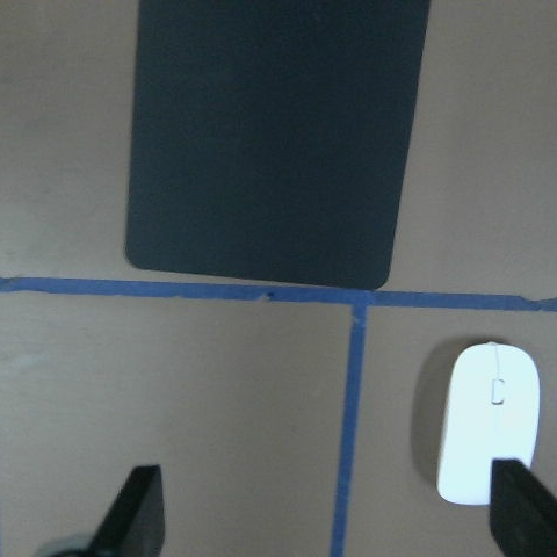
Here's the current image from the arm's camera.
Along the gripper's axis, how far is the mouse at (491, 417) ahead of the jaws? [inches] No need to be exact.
7 in
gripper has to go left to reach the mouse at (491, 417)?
No
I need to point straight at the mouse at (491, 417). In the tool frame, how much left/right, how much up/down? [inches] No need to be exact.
Right: 5 in, down: 2 in
